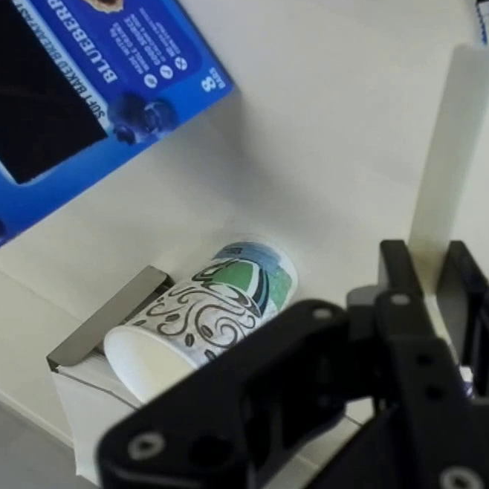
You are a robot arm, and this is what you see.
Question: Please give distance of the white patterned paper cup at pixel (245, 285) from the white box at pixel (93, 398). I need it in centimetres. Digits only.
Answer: 15.3

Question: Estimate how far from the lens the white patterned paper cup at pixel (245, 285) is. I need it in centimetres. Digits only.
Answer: 34.8

